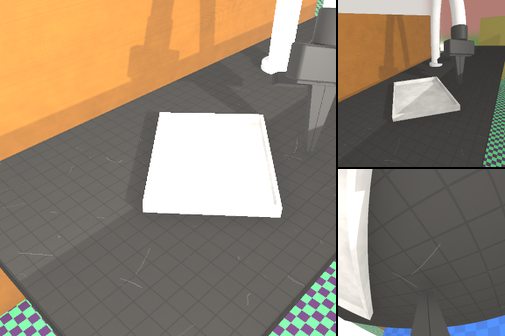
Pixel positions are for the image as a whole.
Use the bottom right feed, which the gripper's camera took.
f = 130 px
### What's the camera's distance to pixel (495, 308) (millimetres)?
164 millimetres

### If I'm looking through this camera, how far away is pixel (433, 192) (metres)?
0.077 metres

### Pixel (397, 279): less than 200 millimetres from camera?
yes

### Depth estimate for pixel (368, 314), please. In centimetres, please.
20.8 centimetres

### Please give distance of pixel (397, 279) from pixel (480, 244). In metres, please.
0.096 metres

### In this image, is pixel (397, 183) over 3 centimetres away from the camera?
yes

